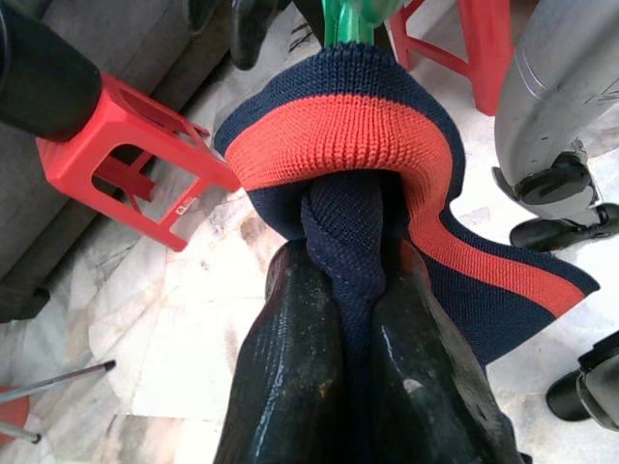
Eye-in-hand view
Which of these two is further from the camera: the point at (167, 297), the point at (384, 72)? point at (167, 297)
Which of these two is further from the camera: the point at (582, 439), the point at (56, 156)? point at (56, 156)
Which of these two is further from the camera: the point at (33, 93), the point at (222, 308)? point at (222, 308)
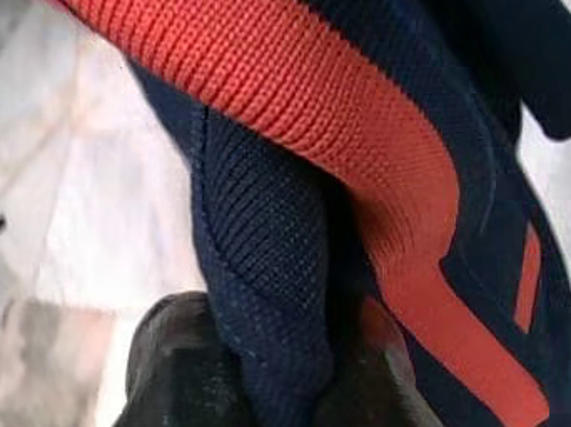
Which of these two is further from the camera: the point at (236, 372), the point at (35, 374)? point at (35, 374)
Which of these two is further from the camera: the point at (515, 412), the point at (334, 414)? point at (515, 412)
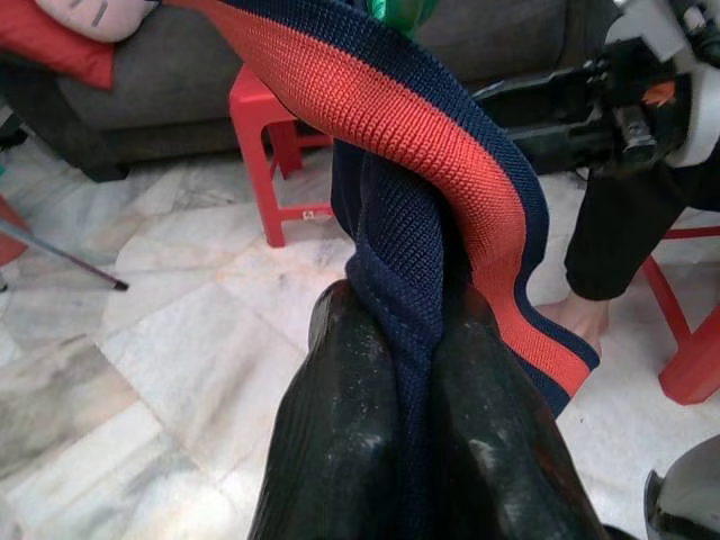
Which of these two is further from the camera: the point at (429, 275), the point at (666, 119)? point at (666, 119)
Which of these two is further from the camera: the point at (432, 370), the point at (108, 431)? point at (108, 431)
